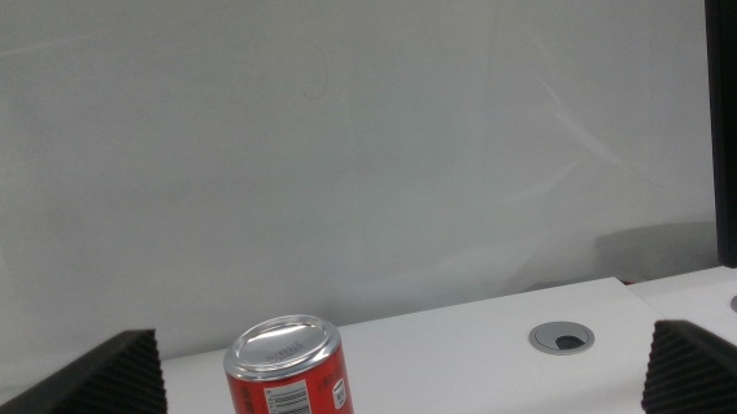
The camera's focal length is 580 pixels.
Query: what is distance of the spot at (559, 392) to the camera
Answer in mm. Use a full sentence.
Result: The estimated depth of the spot at (559, 392) from the camera is 454 millimetres.
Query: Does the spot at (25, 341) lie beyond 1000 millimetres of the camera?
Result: No.
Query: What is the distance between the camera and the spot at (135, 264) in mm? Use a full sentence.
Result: The depth of the spot at (135, 264) is 578 millimetres.
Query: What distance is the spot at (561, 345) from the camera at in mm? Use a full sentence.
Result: The picture puts the spot at (561, 345) at a depth of 518 millimetres.
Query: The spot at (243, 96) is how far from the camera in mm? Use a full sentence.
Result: In this image, the depth of the spot at (243, 96) is roughly 558 millimetres.
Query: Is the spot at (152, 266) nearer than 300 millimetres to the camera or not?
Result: No.
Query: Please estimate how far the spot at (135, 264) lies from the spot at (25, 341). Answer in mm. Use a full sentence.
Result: The spot at (25, 341) lies at a distance from the spot at (135, 264) of about 130 millimetres.
